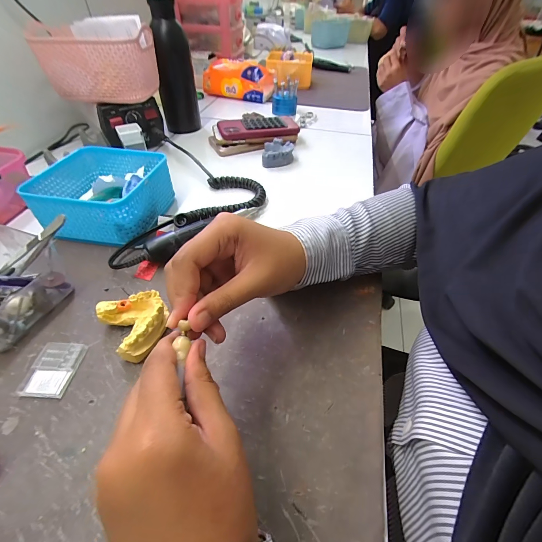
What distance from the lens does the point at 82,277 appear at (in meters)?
0.31

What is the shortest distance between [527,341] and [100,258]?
38.3cm

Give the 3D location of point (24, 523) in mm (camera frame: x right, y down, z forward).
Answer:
(-151, 155, 175)

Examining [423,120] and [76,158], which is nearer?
[76,158]

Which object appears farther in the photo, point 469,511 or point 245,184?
point 245,184

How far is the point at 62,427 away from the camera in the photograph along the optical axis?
0.698 feet

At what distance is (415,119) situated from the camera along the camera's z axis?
820 millimetres

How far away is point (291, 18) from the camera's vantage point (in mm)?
1480

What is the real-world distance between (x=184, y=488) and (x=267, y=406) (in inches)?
4.60

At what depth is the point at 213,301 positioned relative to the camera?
0.601ft

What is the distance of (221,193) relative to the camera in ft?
1.46

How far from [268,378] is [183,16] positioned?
985 millimetres

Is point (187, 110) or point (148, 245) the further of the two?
point (187, 110)

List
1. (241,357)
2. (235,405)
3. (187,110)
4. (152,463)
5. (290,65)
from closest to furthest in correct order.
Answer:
1. (152,463)
2. (235,405)
3. (241,357)
4. (187,110)
5. (290,65)

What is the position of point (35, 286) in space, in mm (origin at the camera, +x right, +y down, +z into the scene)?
(-222, 14, 269)

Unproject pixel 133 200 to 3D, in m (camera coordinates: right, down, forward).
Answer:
(-0.157, -0.080, 0.328)

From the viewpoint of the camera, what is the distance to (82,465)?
197mm

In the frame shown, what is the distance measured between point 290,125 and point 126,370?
0.50 metres

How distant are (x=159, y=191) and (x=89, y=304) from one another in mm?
167

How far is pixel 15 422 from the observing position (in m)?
0.21

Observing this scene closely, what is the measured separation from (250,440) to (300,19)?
196.5cm

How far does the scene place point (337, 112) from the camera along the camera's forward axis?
71.3cm

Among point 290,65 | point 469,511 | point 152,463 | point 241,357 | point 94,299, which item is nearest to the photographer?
point 152,463
